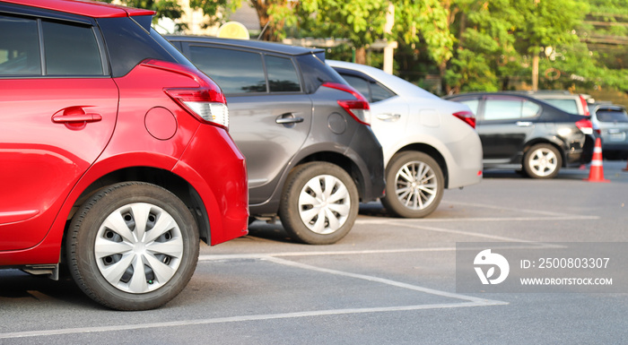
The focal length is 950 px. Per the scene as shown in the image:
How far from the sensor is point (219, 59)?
8070 millimetres

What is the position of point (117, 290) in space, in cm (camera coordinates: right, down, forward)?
(-110, 66, 534)

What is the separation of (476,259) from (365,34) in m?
14.1

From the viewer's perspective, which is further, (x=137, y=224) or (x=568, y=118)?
(x=568, y=118)

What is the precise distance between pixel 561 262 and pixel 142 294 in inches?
143

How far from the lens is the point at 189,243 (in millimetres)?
5523

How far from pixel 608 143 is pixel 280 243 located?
17.7 m

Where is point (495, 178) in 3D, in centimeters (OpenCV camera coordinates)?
(341, 12, 1789)

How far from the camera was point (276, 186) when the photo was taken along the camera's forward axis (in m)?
8.11

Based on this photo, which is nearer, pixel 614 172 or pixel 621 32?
pixel 614 172

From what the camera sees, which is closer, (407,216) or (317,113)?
(317,113)

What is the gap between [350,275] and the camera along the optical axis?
683cm

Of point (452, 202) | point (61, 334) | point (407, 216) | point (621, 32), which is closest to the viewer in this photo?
point (61, 334)

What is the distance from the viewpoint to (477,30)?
156ft

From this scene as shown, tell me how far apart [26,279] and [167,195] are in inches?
62.1

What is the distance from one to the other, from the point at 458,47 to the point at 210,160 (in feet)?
142

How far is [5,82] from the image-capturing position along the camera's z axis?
200 inches

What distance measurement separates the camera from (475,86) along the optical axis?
149 feet

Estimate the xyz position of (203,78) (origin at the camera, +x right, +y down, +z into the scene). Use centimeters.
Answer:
(-65, -56, 562)

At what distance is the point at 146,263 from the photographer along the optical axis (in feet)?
17.7

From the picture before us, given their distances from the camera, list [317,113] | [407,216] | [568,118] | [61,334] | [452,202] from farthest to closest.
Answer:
[568,118] > [452,202] > [407,216] > [317,113] > [61,334]

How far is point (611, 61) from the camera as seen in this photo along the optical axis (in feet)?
187

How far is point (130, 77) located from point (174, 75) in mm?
259
